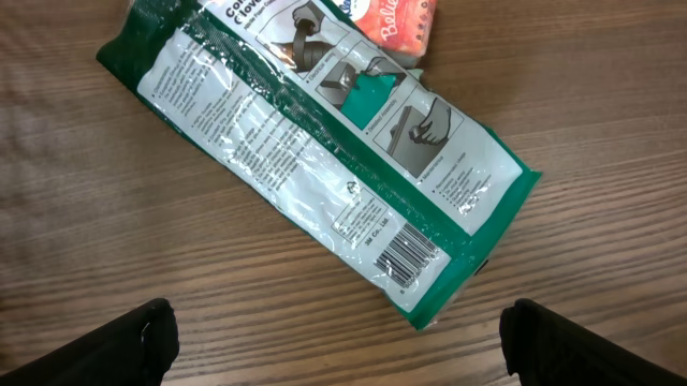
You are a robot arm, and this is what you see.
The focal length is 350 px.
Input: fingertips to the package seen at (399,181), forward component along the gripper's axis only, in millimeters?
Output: 135 mm
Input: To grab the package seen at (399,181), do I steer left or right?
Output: right
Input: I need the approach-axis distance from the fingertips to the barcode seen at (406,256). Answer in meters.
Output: 0.12 m
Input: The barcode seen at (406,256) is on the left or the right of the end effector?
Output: right
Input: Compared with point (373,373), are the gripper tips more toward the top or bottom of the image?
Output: top
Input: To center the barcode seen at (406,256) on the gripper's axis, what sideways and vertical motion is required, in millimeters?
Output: 41 mm right, then 67 mm down
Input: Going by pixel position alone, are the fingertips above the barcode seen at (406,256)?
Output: no
